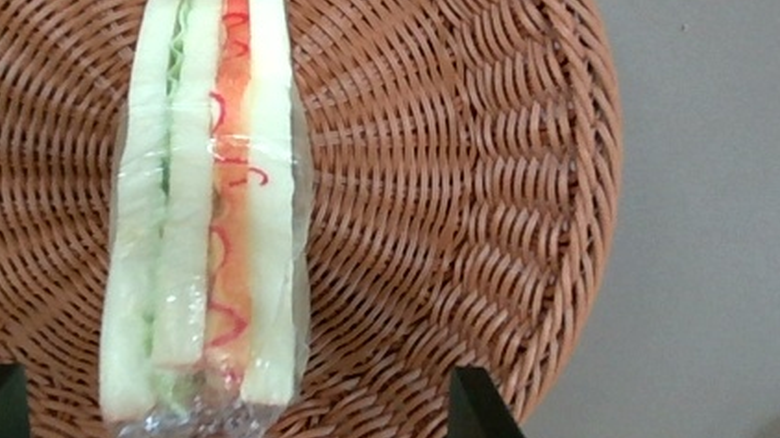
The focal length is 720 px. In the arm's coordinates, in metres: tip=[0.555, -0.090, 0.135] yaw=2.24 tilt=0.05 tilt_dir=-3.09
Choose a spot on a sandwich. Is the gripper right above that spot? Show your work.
Sandwich: pixel (209, 194)
Where the gripper would land: (245, 362)
Error right in the picture ≈ -0.010 m
Error up in the picture ≈ 0.036 m
Picture right, in the arm's axes = (cos(yaw), sin(yaw)) = (cos(2.24), sin(2.24)) = (-0.620, 0.784)
Picture up, in the arm's axes = (-sin(yaw), cos(yaw)) = (-0.784, -0.620)
Move = error right × picture right + error up × picture up = -0.010 × (-0.620, 0.784) + 0.036 × (-0.784, -0.620) = (-0.022, -0.030) m
New position = tip + move = (0.555, -0.090) + (-0.022, -0.030) = (0.533, -0.120) m
Length of the move = √((-0.022)² + (-0.030)²) = 0.037 m
Lined up (within 0.02 m)? 0.037 ≥ 0.02, so no
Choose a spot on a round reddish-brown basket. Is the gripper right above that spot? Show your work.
Round reddish-brown basket: pixel (477, 63)
Where the gripper would land: (245, 362)
Error right in the picture ≈ 0.085 m
Error up in the picture ≈ 0.069 m
Picture right, in the arm's axes = (cos(yaw), sin(yaw)) = (cos(2.24), sin(2.24)) = (-0.620, 0.784)
Picture up, in the arm's axes = (-sin(yaw), cos(yaw)) = (-0.784, -0.620)
Move = error right × picture right + error up × picture up = 0.085 × (-0.620, 0.784) + 0.069 × (-0.784, -0.620) = (-0.107, 0.024) m
New position = tip + move = (0.555, -0.090) + (-0.107, 0.024) = (0.448, -0.066) m
Length of the move = √((-0.107)² + 0.024²) = 0.110 m
Lined up (within 0.02 m)? 0.110 ≥ 0.02, so no
